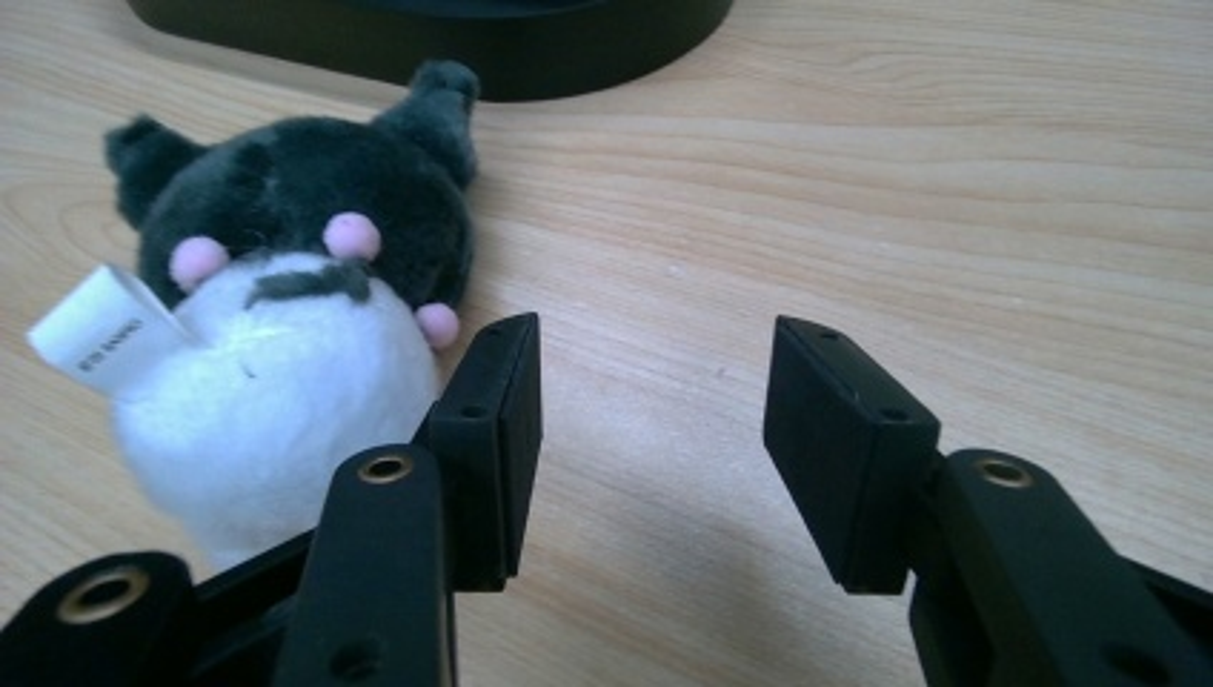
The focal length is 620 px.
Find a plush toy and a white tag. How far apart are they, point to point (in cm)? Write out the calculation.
Plush toy: at (301, 221), depth ≈ 12.4 cm
White tag: at (113, 330), depth ≈ 9.2 cm
Gap in the image plane ≈ 2.6 cm
Depth gap = 12.4 - 9.2 = 3.2 cm
Straight-line distance = √(gap in the image plane² + depth gap²) = √(2.6² + 3.2²) = 4.1 cm
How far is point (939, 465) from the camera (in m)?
0.072
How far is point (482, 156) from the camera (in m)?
0.199
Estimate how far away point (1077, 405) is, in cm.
13.4
